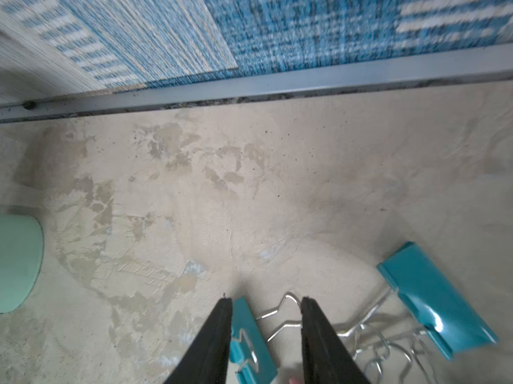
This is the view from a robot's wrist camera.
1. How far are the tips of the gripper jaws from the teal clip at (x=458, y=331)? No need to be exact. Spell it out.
four inches
